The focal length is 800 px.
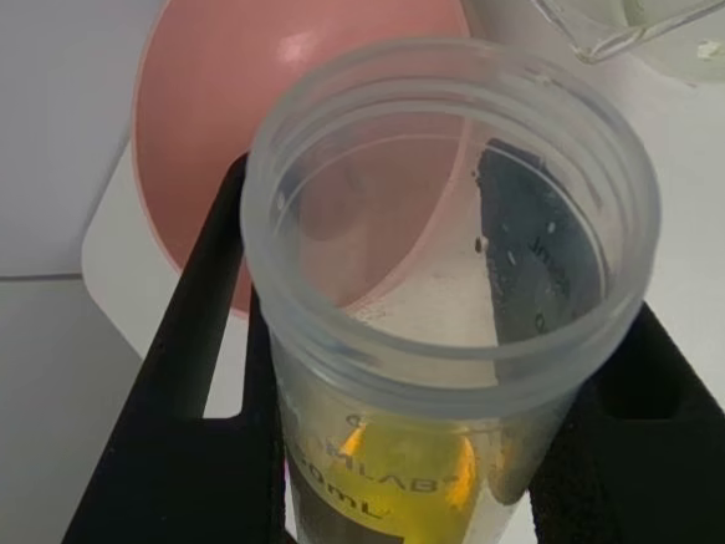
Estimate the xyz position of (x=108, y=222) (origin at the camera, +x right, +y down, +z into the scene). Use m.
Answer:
(-0.141, -0.028, 0.437)

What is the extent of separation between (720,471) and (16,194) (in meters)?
0.380

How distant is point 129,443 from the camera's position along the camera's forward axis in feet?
0.251

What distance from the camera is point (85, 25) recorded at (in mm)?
358

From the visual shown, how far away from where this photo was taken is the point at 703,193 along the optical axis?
0.283 meters

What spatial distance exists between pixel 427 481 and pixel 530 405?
1.6 cm

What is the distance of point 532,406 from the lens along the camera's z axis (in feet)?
0.252

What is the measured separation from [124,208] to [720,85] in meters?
0.296

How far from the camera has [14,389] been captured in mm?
476

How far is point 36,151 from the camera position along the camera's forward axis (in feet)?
1.255

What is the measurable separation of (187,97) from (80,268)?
17.5 cm

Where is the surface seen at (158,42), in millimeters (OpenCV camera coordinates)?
(-81, -91, 308)

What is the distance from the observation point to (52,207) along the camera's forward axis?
415mm

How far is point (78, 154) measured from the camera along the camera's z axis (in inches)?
15.98

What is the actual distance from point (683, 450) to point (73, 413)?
0.515m

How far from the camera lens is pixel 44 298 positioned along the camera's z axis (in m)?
0.450

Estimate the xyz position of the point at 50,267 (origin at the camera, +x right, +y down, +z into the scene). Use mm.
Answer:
(-174, -3, 439)

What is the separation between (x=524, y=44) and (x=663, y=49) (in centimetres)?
5.4
